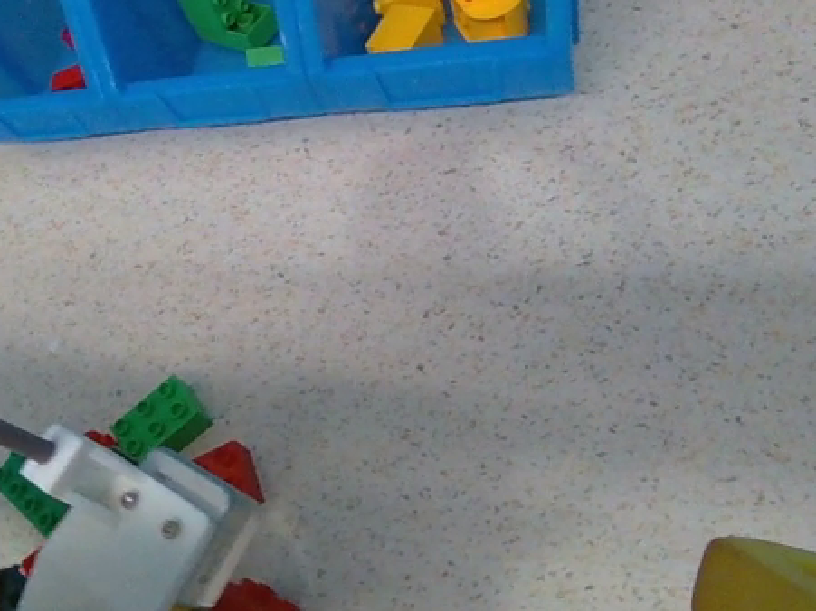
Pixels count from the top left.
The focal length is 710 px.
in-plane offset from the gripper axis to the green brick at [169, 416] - 3.6 inches left, 6.0 inches down
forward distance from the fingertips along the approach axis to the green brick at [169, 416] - 10.2 inches
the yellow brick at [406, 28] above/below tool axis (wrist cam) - 1.5 inches up
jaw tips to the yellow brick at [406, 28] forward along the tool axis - 16.2 inches
